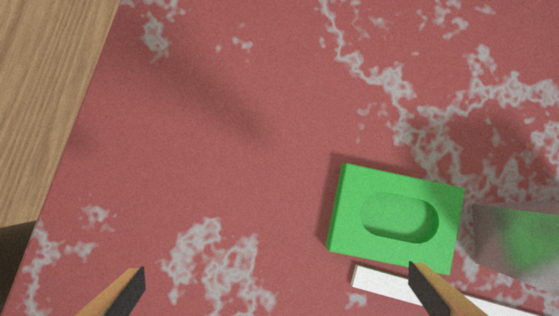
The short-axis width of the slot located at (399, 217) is 2 centimetres.
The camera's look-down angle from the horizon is 86 degrees.
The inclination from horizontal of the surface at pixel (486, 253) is 90 degrees.
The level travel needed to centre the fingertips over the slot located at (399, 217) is 7 centimetres.
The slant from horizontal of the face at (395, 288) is 0 degrees.
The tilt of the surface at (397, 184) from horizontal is 0 degrees.
